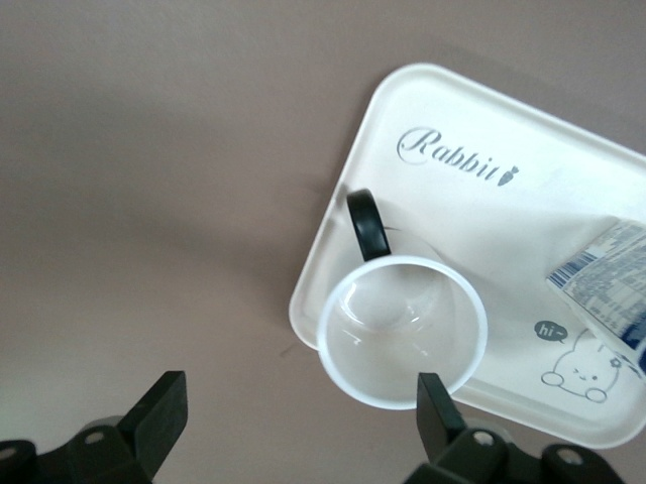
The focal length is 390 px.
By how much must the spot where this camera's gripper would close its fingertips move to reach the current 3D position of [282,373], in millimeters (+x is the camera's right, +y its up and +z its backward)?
(-27, -45, -165)

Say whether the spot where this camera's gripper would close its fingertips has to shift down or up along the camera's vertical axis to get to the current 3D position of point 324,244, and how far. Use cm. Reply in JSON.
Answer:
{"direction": "up", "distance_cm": 6.4}

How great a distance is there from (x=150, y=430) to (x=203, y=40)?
243 millimetres

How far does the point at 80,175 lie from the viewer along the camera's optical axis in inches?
11.36

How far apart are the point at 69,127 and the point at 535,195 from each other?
0.340 meters

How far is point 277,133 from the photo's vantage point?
277 millimetres

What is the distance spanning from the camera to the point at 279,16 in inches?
10.12

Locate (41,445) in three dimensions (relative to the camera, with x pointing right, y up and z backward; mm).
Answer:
(-260, -182, -355)

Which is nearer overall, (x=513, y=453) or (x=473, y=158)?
(x=513, y=453)

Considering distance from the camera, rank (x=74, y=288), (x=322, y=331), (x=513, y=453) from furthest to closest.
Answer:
(x=74, y=288)
(x=322, y=331)
(x=513, y=453)

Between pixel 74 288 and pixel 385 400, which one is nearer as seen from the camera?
pixel 385 400

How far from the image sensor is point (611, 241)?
0.271m

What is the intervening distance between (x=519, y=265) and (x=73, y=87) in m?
0.349

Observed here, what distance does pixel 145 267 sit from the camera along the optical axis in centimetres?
30.7

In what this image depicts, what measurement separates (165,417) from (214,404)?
0.736 feet

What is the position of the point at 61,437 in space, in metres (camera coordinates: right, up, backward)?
(-0.241, -0.173, -0.352)

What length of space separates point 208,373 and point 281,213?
0.503 feet

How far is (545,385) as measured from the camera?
0.325 metres

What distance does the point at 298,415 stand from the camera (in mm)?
340

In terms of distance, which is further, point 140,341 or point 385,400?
point 140,341

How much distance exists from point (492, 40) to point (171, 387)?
0.276 m

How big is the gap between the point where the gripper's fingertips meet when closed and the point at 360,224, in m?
0.096

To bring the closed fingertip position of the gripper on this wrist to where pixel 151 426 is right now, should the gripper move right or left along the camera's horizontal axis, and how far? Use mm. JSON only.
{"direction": "left", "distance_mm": 45}

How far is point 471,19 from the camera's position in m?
0.254

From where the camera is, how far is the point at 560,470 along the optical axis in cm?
9.0

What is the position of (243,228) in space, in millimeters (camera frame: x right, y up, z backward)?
(-62, 14, -296)

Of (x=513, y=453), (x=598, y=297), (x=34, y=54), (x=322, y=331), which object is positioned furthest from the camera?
(x=34, y=54)
